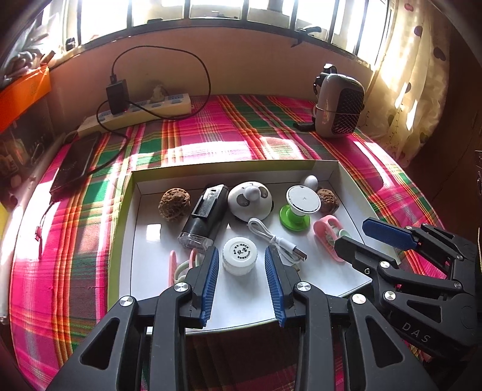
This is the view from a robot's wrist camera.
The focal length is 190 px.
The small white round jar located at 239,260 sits thirteen centimetres from the camera.
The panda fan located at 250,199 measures four centimetres across.
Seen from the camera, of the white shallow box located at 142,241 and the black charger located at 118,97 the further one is the black charger.
